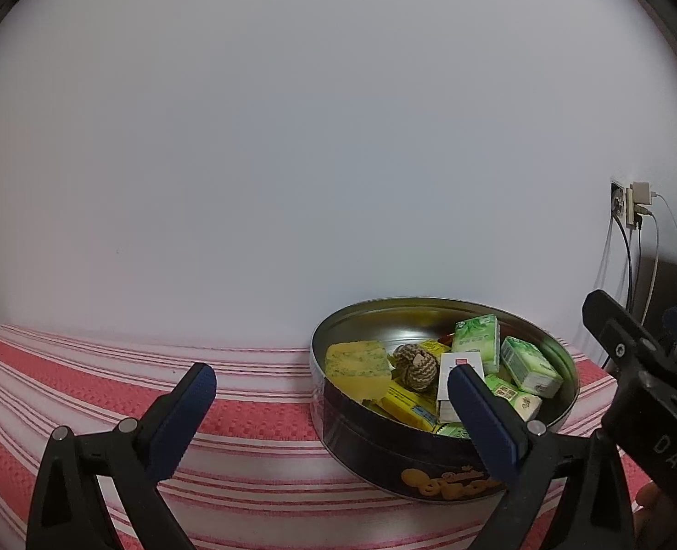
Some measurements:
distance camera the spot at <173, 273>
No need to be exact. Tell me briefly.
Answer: It's 29 cm away.
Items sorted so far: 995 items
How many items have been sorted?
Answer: 995 items
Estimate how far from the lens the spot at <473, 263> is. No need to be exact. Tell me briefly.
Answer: Close to 34 cm.
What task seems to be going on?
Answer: Picking or placing items in a tin
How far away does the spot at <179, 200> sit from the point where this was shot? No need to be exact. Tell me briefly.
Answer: 27 cm.
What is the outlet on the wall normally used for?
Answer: Supplying electrical power
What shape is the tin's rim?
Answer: Round
